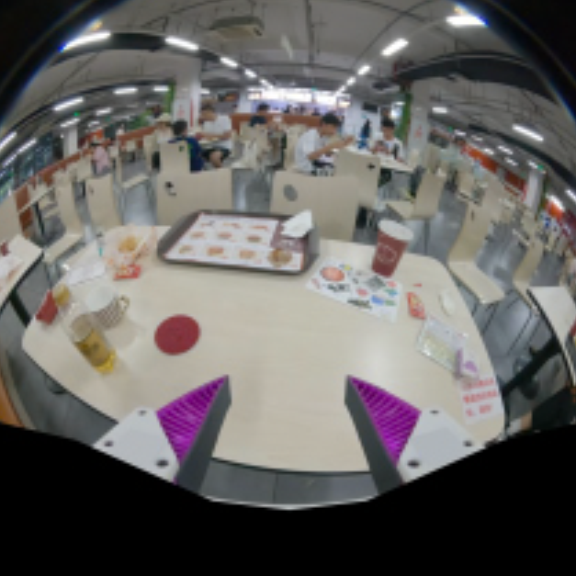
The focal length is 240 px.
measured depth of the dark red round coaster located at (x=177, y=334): 40.0 cm.
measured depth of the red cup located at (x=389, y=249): 52.6 cm.
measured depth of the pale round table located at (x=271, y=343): 41.1 cm.
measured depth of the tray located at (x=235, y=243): 62.6 cm.
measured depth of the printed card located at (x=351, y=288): 53.7 cm.
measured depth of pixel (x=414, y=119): 453.2 cm.
